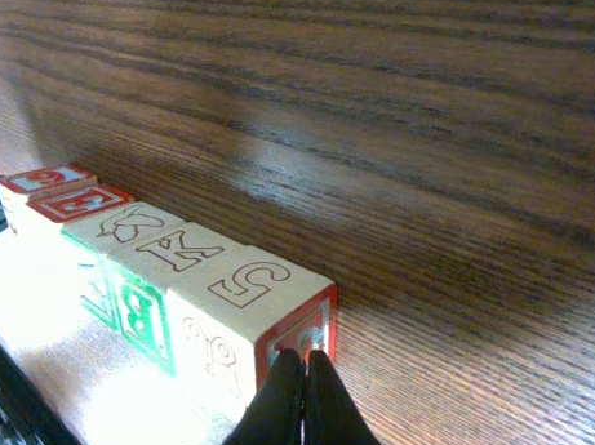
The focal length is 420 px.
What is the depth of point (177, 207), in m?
0.143
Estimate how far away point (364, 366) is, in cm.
11.0
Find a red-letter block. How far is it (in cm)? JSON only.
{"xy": [27, 186], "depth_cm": 16.1}
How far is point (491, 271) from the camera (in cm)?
8.0
